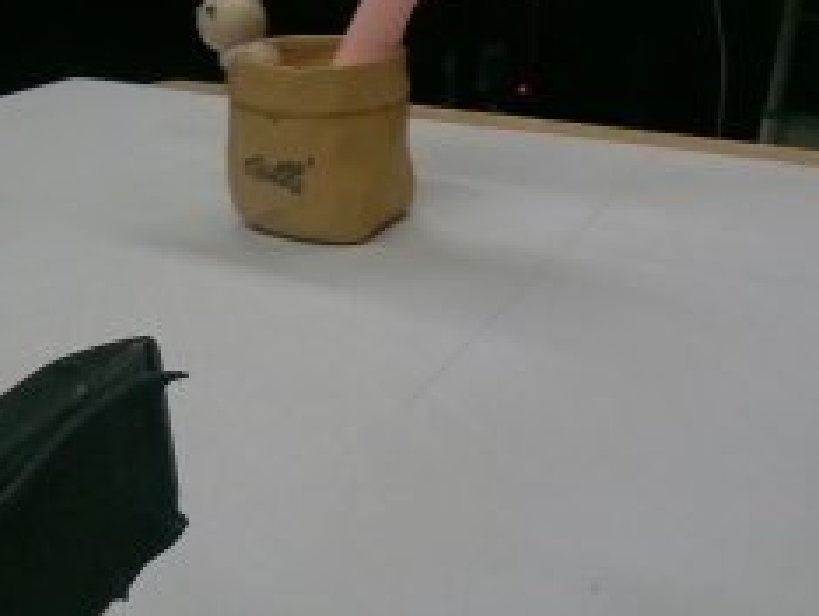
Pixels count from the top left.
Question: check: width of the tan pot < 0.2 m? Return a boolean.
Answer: true

